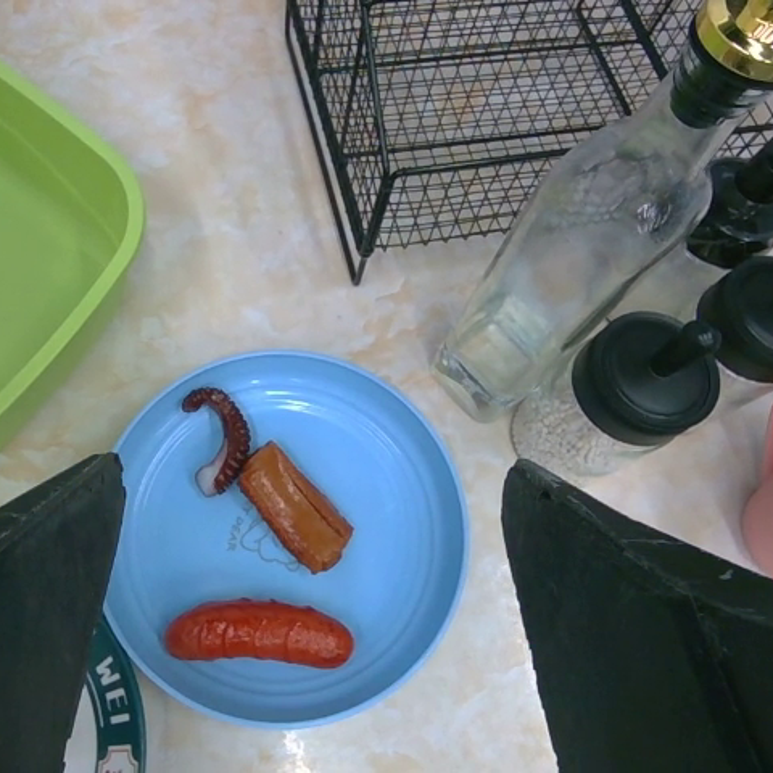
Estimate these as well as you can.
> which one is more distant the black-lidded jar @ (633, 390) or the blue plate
blue plate
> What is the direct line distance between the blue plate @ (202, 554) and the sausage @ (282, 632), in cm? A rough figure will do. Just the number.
6
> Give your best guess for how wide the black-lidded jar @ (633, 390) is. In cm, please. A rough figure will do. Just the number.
6
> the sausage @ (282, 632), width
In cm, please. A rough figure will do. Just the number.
3
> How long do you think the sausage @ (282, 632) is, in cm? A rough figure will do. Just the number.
9
